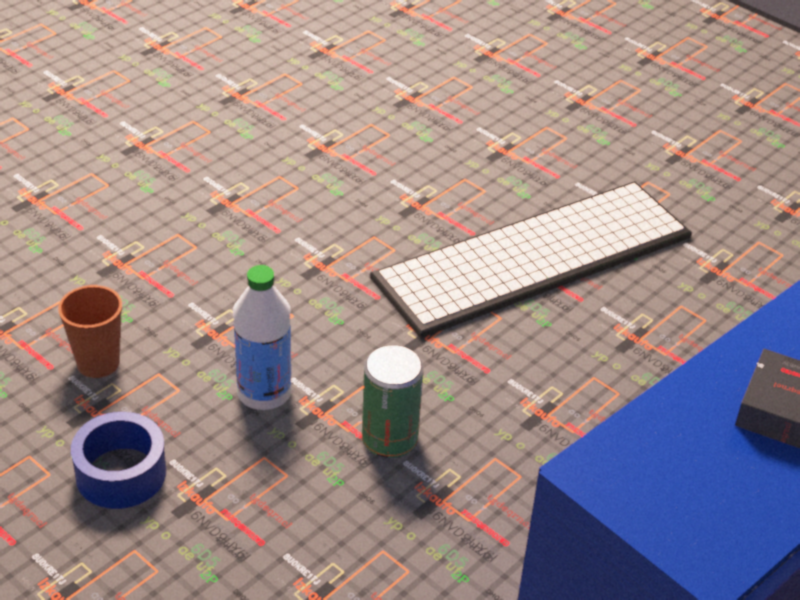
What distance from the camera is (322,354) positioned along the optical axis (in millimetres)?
1723

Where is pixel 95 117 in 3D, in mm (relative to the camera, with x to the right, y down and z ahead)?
(-452, -271, 2075)

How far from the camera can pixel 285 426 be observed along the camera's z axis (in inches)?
64.24

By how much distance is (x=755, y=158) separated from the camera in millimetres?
2070

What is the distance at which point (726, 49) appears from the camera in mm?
2294

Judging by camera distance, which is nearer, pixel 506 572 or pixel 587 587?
pixel 587 587

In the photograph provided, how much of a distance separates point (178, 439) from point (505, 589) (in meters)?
0.417

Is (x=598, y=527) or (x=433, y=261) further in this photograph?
(x=433, y=261)

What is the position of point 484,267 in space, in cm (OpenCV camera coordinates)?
(11.1, -4.3, 183.7)

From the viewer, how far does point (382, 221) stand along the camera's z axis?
1.922 metres

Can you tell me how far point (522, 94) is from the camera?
2170 millimetres

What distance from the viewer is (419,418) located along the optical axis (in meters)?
1.589

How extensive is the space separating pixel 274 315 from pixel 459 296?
0.312m

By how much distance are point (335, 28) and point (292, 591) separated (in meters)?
1.119

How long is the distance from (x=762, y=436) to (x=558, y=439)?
470 mm

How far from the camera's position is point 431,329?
1749 millimetres

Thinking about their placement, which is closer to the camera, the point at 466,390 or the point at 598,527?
the point at 598,527
